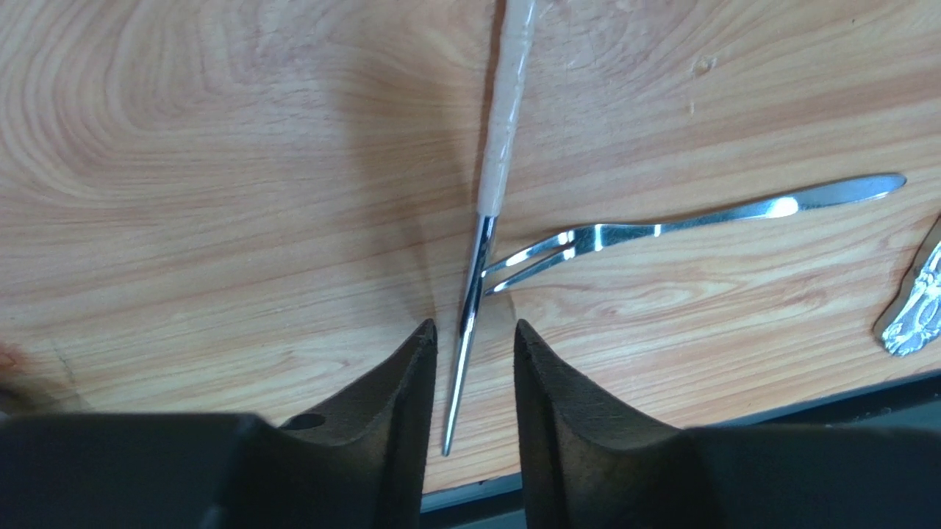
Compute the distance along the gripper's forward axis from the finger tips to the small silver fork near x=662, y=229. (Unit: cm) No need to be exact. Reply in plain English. In the pointing direction, the distance still to close between the jaws and the small silver fork near x=662, y=229 is 2 cm.
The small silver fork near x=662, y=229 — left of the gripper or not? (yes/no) no
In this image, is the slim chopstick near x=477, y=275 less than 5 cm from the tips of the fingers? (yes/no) yes
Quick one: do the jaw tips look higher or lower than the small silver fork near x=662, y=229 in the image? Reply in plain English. In the image, the jaw tips appear lower than the small silver fork near x=662, y=229.
